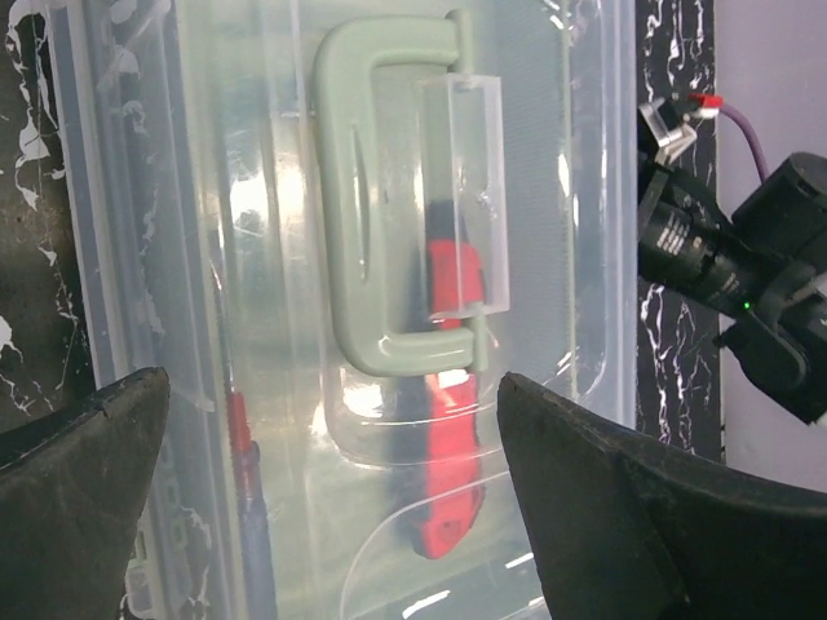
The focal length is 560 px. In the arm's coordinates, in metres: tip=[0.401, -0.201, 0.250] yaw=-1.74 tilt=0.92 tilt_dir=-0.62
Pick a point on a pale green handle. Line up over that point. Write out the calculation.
Pale green handle: at (389, 194)
Where the gripper would land: (151, 317)
Gap right in the image ≈ 0.033 m
Gap up in the image ≈ 0.054 m
Image right, in the arm's axes = (cos(yaw), sin(yaw)) = (cos(-1.74), sin(-1.74)) = (-0.168, -0.986)
Image up, in the arm's axes = (-sin(yaw), cos(yaw)) = (0.986, -0.168)
Move = gap right × image right + gap up × image up = 0.033 × (-0.168, -0.986) + 0.054 × (0.986, -0.168) = (0.048, -0.042) m
Target = tip + move = (0.401, -0.201) + (0.048, -0.042) = (0.449, -0.243) m
Distance to move = √(0.048² + (-0.042)²) = 0.064 m
Lined up to begin with (within 0.02 m)? 0.064 ≥ 0.02, so no
